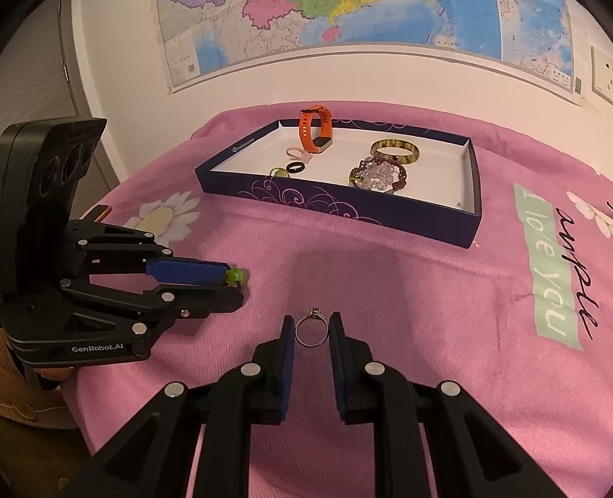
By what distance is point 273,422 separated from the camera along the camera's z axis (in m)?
0.065

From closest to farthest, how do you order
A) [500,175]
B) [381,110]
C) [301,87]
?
[500,175] → [381,110] → [301,87]

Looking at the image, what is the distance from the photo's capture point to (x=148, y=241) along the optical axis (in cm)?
15.7

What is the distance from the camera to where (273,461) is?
84 mm

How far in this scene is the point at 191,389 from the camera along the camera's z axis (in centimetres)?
6.8

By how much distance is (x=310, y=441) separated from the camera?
3.59 inches

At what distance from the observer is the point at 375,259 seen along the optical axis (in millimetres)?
169

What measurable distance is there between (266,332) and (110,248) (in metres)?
0.118

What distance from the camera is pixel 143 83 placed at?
0.569 m

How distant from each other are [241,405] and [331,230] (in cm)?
15.5

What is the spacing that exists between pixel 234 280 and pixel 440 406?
5.47 inches

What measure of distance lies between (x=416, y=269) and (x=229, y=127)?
530 millimetres

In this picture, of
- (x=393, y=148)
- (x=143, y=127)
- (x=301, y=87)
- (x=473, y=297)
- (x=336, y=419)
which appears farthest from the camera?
(x=143, y=127)

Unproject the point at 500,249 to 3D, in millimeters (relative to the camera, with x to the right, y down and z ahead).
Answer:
(154, -2, 155)

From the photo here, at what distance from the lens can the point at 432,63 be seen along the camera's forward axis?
0.268m

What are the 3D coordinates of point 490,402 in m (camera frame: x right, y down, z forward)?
(0.095, 0.078, 0.084)

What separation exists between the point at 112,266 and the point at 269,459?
15.3 cm

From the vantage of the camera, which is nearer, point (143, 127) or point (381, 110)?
point (381, 110)

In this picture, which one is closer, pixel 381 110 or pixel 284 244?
pixel 284 244

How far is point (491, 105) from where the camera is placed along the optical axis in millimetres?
257

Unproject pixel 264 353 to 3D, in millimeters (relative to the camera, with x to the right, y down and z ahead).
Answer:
(-17, 41, 91)

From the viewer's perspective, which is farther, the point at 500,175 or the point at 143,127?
the point at 143,127

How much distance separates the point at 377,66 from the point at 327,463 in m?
0.475
